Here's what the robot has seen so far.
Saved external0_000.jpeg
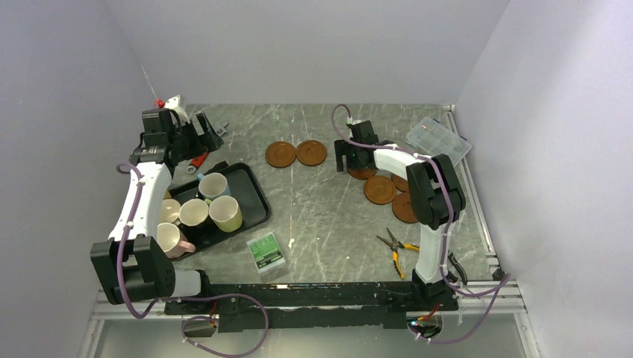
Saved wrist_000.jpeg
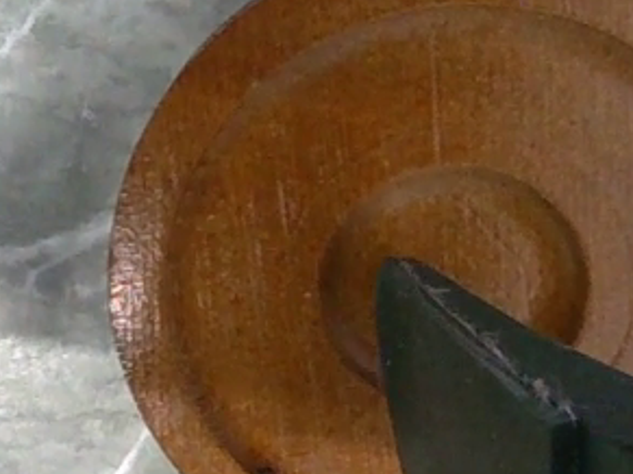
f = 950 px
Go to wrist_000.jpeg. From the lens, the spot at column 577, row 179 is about 5.8 inches away.
